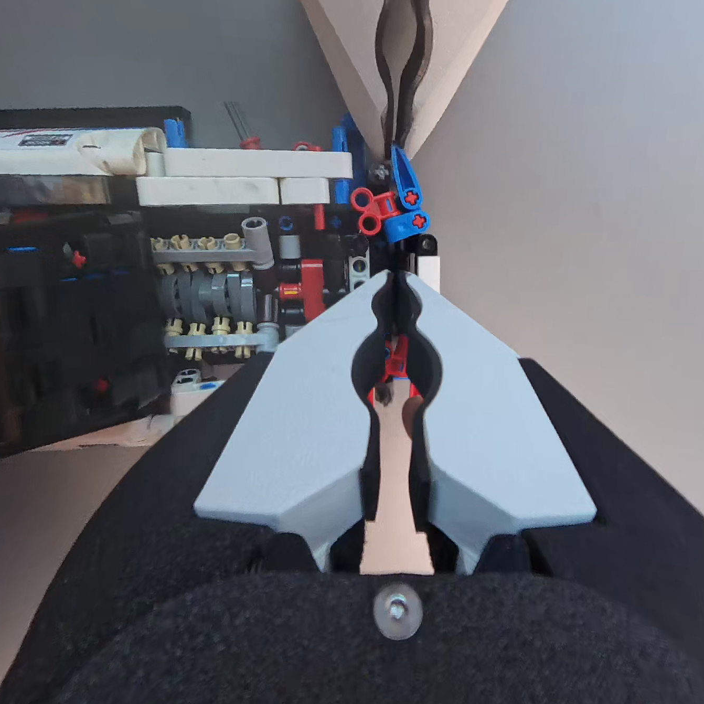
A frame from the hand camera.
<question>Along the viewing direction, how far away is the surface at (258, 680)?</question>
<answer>around 5 centimetres</answer>
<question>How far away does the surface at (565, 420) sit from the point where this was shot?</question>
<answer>around 8 centimetres</answer>
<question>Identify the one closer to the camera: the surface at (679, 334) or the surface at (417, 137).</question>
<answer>the surface at (417, 137)</answer>
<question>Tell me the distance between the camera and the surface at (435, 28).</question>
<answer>around 10 centimetres</answer>
